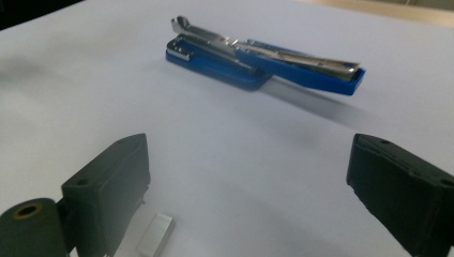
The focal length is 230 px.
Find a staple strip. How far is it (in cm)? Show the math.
Pixel: (154, 233)
Edges: (145, 231), (165, 241)
Span in pixels = √((165 - 145)² + (241 - 231)²) = 22 px
Actual span ≈ 1.4 cm
Depth = focal length × actual span / span in pixels = 230 × 1.4 / 22 = 14.6 cm
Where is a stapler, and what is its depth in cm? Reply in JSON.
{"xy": [257, 59], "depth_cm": 21.4}
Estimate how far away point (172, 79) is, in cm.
25.6
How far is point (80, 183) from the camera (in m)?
0.062
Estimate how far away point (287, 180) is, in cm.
16.1
